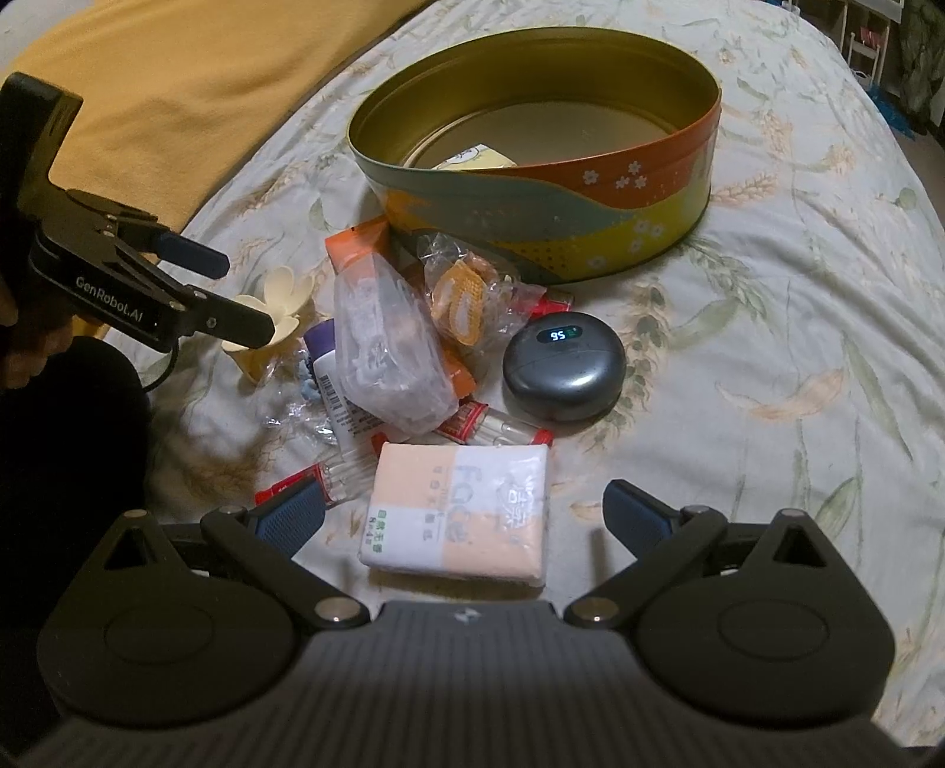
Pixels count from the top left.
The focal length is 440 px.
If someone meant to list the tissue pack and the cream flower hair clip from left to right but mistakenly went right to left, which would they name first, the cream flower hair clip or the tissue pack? the tissue pack
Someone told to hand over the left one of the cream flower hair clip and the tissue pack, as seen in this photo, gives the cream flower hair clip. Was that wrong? no
